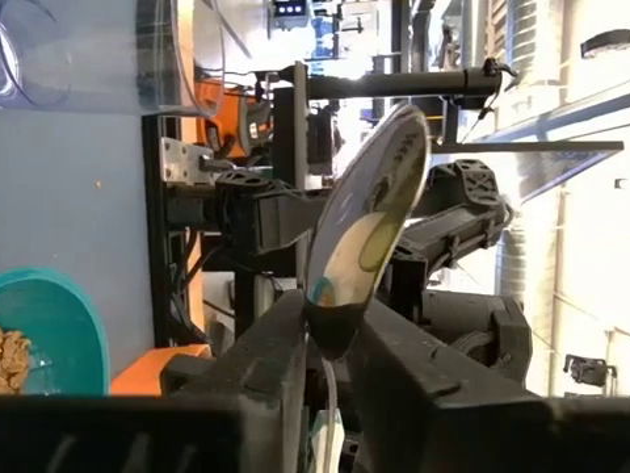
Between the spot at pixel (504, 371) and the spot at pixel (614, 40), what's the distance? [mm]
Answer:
~4220 mm
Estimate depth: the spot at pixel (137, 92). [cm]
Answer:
~23.9 cm
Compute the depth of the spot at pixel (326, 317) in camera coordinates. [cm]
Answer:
~9.1 cm
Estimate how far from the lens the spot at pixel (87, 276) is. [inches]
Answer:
~14.5 in
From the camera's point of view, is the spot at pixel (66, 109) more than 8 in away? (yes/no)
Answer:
Yes
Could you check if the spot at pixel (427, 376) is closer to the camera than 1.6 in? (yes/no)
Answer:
No
